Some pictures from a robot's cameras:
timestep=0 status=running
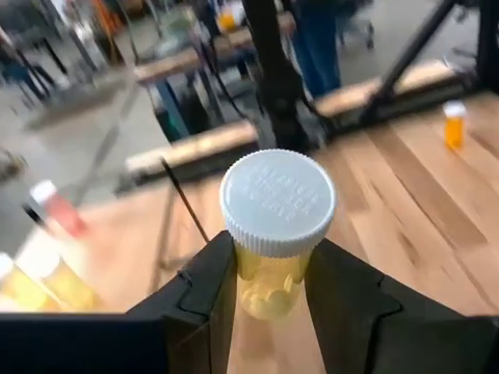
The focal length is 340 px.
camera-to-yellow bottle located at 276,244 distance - 0.07m
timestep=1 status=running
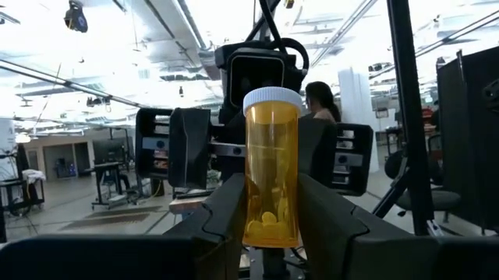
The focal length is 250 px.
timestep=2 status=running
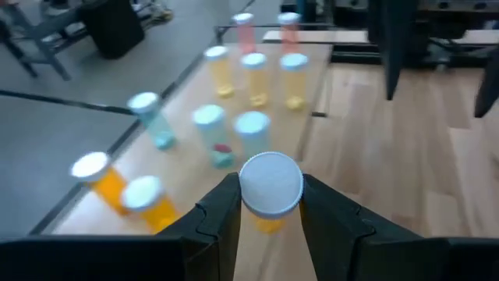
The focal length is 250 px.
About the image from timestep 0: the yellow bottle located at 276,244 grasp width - 0.02m
